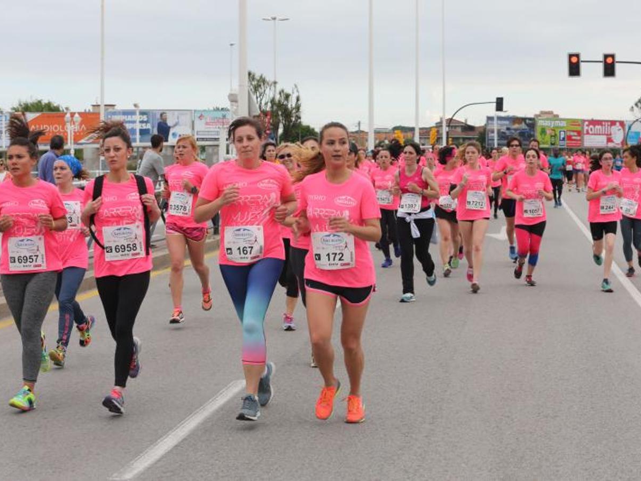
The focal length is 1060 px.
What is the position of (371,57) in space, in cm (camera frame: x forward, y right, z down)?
(4289, 207, -740)

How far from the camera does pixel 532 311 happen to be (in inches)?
450

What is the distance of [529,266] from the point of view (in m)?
13.9

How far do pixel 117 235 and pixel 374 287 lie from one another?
173 cm

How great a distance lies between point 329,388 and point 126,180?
6.49 ft

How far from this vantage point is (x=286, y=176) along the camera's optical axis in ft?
22.6

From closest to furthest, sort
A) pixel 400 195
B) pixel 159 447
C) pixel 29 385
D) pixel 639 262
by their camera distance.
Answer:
pixel 159 447 < pixel 29 385 < pixel 400 195 < pixel 639 262

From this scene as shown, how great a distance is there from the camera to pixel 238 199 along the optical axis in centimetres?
660

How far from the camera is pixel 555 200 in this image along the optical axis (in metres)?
34.3

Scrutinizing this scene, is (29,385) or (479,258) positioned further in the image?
(479,258)

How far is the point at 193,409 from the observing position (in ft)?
22.4

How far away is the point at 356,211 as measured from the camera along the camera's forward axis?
632cm

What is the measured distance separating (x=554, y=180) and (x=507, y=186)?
1955 centimetres

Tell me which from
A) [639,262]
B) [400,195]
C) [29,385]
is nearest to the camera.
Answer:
[29,385]

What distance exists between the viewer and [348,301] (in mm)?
6374

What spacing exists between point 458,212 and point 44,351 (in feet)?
23.4

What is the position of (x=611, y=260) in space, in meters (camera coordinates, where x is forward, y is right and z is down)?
(13.17, 3.64, 0.24)

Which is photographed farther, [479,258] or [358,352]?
[479,258]

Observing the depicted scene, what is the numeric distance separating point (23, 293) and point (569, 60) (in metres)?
38.0

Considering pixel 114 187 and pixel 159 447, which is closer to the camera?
pixel 159 447

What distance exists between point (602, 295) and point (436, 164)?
7.64 meters

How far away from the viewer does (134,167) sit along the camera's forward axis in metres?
79.4

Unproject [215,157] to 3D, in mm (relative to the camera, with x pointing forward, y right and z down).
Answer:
(38911, -3856, -3032)
